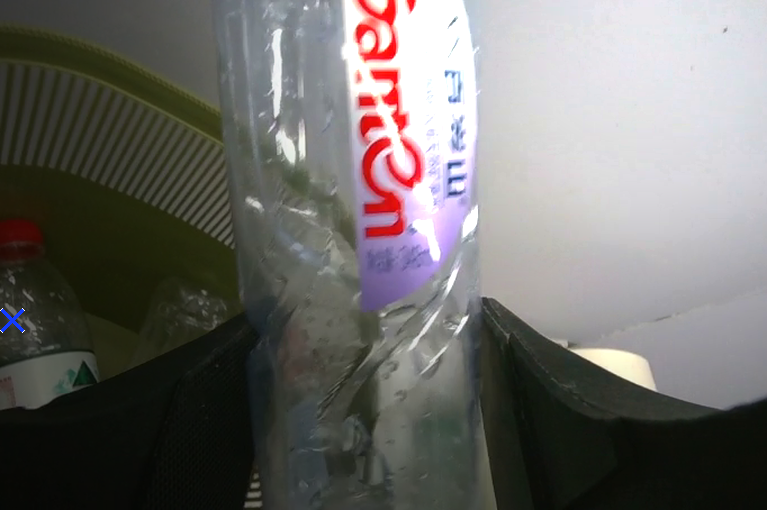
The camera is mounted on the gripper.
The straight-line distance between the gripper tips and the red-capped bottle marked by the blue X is 29.3 centimeters.
